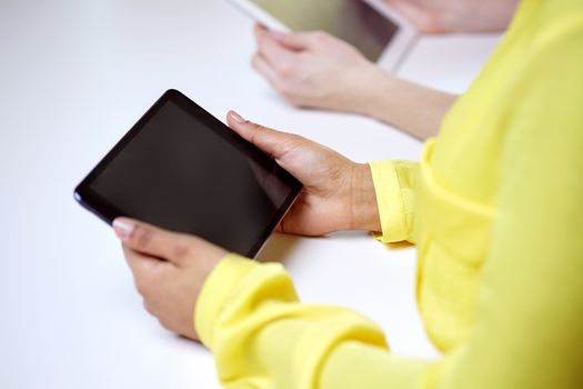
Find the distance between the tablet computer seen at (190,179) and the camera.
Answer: Depth: 922 millimeters.
